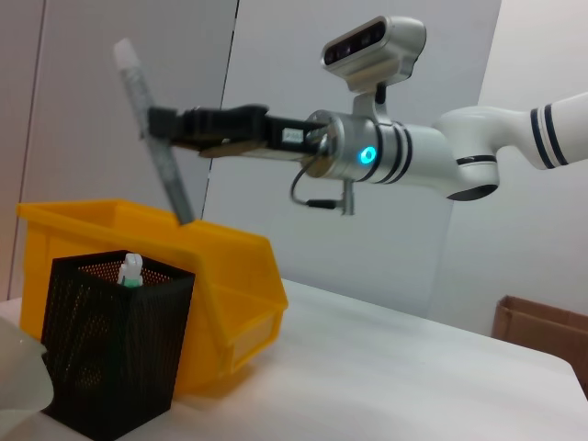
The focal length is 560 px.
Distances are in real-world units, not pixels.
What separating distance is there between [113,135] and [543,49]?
92.06 inches

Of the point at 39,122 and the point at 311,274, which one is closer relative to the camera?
the point at 39,122

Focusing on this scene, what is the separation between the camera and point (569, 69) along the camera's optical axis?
246.5 centimetres

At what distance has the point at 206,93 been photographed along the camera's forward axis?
0.877 m

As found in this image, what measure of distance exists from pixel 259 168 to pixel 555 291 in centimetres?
228.6

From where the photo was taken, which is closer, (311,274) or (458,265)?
(311,274)

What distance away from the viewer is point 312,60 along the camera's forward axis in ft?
2.892

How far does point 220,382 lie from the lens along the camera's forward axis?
1.637 ft

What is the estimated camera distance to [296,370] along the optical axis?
21.92 inches

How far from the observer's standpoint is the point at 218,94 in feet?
2.995

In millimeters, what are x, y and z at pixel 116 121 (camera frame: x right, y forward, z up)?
(-209, 687, 124)

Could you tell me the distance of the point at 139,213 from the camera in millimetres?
597

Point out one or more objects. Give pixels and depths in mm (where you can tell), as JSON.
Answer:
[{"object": "holder", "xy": [111, 353], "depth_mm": 367}, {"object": "knife", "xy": [158, 152]}]

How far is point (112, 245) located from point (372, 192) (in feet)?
1.666

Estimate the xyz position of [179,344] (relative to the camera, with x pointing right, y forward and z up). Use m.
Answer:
(-0.081, 0.423, -0.091)

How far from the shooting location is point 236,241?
558 mm

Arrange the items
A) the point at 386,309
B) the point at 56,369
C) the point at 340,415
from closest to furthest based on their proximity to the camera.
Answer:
the point at 56,369 → the point at 340,415 → the point at 386,309

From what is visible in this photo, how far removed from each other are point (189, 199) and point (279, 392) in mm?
471
